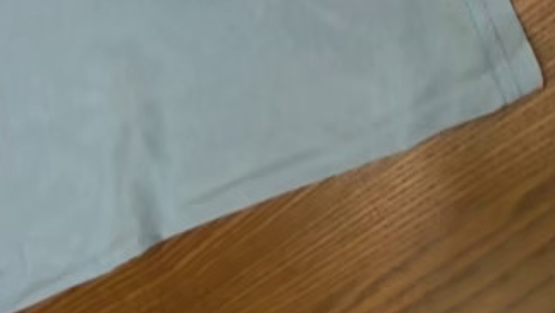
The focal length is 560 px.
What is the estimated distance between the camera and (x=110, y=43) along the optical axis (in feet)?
0.913

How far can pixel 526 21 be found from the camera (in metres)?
0.202

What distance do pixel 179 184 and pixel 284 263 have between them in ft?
0.210

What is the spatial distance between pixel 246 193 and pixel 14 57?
14.7cm

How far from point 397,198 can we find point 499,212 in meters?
0.042

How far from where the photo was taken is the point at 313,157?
0.806 feet

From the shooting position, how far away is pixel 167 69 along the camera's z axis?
0.268 meters

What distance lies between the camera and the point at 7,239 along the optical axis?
0.328m

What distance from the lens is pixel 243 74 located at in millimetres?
253

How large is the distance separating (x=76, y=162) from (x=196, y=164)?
0.072m

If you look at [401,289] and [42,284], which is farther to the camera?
[42,284]

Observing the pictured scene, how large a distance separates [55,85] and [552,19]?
23.7cm

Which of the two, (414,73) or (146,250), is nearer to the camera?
(414,73)

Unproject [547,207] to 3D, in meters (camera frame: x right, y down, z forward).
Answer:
(0.106, 0.020, 0.210)

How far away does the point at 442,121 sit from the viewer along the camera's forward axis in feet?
0.721

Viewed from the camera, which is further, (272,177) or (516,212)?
(272,177)

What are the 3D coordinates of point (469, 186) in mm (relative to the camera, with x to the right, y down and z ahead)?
(78, 12, 221)

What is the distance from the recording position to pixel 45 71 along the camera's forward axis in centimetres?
29.7

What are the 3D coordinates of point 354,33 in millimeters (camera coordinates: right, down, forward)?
(33, -51, 229)

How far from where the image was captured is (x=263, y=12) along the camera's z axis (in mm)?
244

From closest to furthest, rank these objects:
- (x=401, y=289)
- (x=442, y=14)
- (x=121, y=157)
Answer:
1. (x=442, y=14)
2. (x=401, y=289)
3. (x=121, y=157)

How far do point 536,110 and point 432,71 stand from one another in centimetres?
4.3

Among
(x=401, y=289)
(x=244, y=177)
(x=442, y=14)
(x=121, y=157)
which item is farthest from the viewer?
(x=121, y=157)
